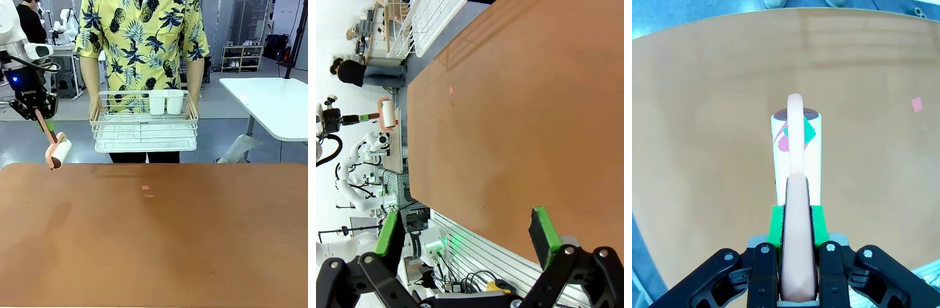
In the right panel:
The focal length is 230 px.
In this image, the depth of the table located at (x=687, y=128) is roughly 35 centimeters.
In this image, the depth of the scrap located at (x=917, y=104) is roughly 38 centimeters.
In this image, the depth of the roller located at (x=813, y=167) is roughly 19 centimeters.
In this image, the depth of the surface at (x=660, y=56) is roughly 32 centimeters.
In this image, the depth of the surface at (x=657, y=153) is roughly 35 centimeters.
